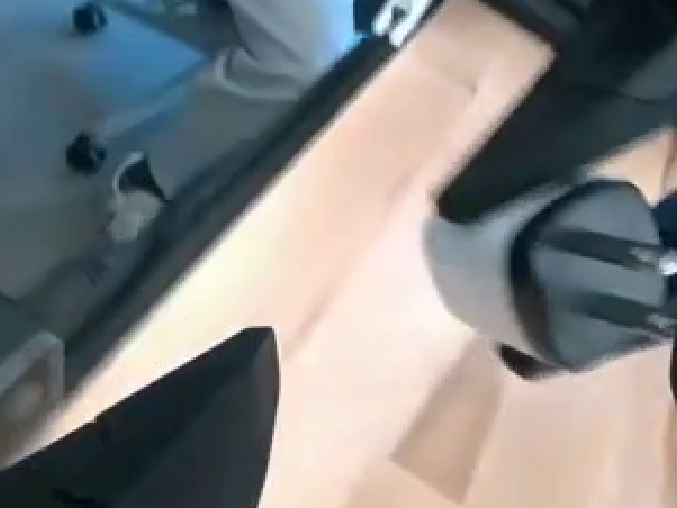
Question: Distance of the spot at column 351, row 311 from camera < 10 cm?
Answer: no

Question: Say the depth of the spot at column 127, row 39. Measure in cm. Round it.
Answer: approximately 156 cm

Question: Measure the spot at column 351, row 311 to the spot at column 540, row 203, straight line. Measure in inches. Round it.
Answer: approximately 7 in

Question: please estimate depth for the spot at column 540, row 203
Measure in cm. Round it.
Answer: approximately 13 cm

